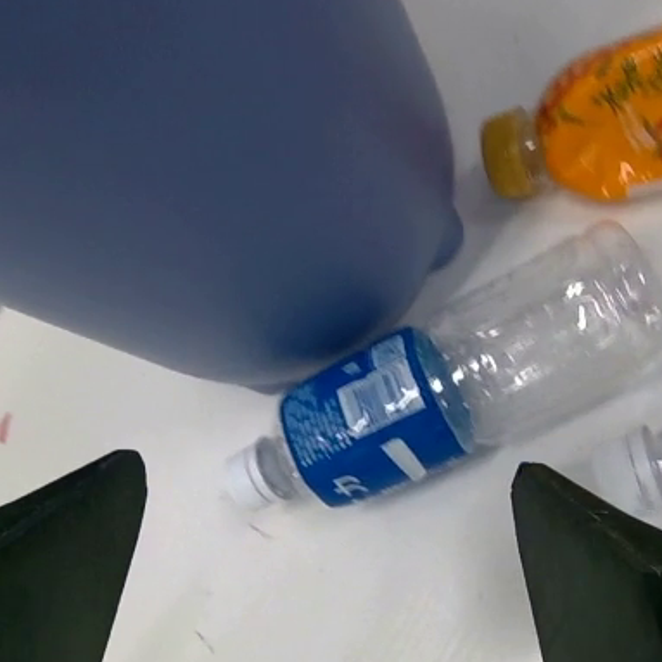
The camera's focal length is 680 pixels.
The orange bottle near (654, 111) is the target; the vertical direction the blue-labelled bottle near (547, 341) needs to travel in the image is up.
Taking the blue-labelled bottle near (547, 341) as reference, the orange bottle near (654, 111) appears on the right side in the photo.
